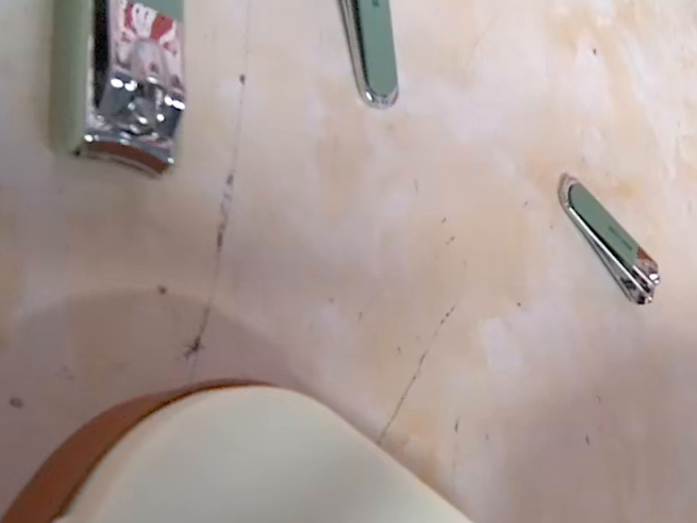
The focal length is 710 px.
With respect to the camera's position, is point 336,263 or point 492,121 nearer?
point 336,263

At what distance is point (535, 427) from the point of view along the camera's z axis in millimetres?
203

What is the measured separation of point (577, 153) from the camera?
243 mm

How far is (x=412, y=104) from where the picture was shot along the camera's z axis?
190 mm

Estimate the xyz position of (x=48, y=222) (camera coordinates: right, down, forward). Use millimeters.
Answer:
(-46, -5, 127)

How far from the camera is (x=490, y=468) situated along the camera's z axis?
7.35 inches

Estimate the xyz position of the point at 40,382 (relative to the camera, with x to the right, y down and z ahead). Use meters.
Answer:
(-0.046, 0.018, 0.122)

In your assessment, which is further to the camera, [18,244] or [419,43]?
[419,43]

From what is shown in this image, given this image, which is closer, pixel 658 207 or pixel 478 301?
pixel 478 301

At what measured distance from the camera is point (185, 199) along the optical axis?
143 mm

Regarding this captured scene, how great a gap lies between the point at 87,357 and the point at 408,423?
0.244ft

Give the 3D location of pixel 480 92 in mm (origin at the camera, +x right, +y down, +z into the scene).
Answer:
(40, -46, 211)

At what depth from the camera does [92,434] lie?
121 mm

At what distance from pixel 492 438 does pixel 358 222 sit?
0.07 metres

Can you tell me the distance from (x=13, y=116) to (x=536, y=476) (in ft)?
0.50

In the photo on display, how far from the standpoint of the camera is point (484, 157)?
207mm

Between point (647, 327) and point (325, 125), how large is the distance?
15.9 centimetres

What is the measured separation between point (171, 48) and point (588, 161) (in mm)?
164

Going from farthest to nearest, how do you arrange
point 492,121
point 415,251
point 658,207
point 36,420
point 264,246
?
point 658,207 → point 492,121 → point 415,251 → point 264,246 → point 36,420

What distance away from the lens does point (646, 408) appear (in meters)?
0.25

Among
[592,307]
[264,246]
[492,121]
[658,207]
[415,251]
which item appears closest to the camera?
[264,246]

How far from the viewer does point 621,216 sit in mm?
258

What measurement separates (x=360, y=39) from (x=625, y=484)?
6.34 inches
